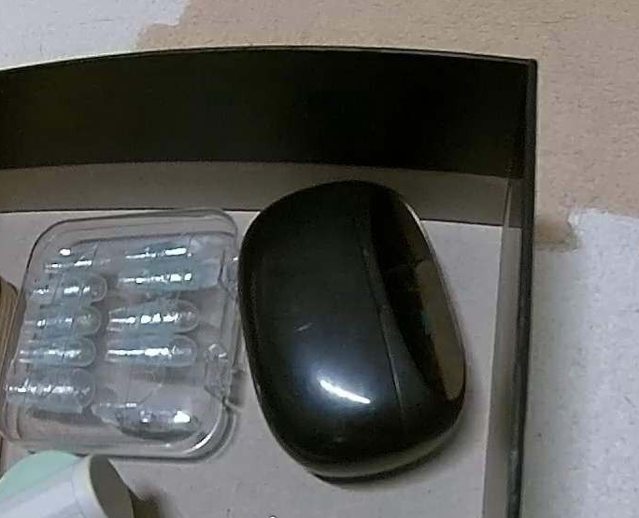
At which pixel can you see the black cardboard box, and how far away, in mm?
(213, 84), 177 mm

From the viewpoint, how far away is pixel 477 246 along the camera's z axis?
20.1cm

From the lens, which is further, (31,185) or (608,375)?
(31,185)

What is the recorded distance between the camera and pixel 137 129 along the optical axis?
19.7 cm

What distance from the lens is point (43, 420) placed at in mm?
193

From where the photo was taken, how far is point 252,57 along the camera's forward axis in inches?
6.57

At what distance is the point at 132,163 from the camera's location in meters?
0.21

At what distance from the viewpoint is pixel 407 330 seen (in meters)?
0.16

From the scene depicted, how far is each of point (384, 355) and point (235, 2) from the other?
0.19 meters

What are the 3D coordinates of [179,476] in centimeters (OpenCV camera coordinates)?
(-4.0, 5.7, 18.1)

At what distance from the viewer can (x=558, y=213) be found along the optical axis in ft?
0.68

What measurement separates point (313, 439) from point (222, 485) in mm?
36

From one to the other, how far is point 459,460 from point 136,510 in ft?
0.29

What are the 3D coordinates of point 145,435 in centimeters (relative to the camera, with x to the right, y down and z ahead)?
(-4.9, 4.6, 18.3)

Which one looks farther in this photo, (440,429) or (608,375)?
(608,375)

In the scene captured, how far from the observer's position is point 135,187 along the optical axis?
22.0cm

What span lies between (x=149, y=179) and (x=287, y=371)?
87mm

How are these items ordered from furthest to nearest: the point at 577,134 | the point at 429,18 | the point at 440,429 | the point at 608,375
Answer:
1. the point at 429,18
2. the point at 577,134
3. the point at 608,375
4. the point at 440,429
